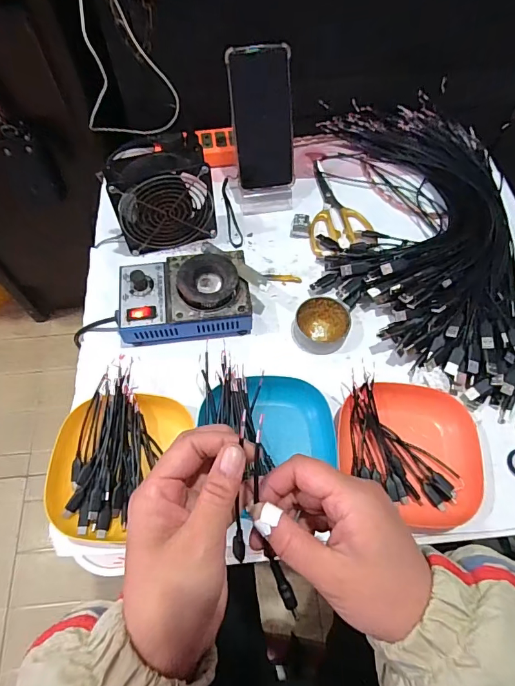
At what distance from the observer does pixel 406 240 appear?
0.561 m

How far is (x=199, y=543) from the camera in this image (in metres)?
0.232

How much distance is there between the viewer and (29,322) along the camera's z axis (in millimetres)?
1107

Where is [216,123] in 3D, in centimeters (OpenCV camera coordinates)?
(-5.8, -31.3, 61.5)

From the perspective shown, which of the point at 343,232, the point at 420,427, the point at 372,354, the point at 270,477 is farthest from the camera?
the point at 343,232

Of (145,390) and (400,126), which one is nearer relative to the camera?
(145,390)

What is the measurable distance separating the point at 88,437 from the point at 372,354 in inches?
12.83

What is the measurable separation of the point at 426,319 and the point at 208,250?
26.6 centimetres

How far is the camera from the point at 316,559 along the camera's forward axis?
0.788 ft

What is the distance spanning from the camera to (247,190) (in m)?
0.602

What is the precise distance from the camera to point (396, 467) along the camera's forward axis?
0.438m

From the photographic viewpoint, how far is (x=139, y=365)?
502 mm

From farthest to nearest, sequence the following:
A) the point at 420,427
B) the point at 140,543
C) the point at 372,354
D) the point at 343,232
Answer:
the point at 343,232 > the point at 372,354 > the point at 420,427 > the point at 140,543

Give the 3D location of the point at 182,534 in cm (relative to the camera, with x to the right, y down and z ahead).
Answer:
(-4.1, 10.5, 23.7)

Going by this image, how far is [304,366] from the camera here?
1.653 ft

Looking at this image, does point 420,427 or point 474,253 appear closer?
point 420,427

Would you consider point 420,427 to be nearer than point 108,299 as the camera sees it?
Yes

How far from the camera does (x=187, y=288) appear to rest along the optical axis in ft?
1.567

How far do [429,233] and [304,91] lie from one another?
0.275m

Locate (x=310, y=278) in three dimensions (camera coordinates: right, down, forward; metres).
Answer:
(0.069, -0.084, 0.558)

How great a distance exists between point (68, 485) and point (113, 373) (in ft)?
0.381

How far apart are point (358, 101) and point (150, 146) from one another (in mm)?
316

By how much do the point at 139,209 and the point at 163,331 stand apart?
0.152m
